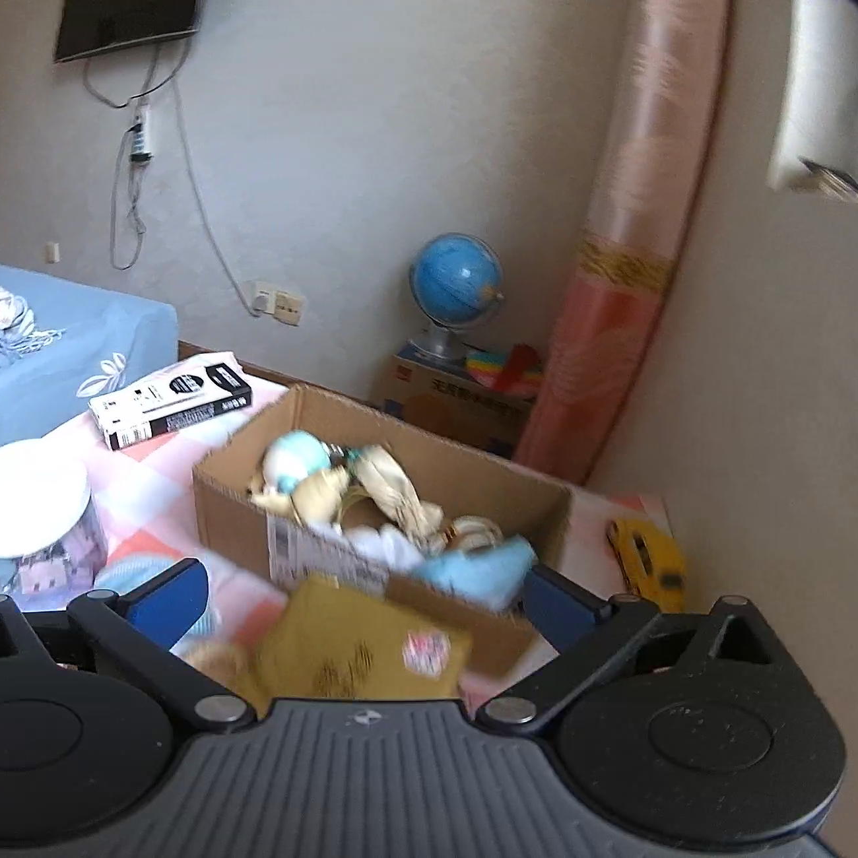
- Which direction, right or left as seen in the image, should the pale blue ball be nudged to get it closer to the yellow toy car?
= right
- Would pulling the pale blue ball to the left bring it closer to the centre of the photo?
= no
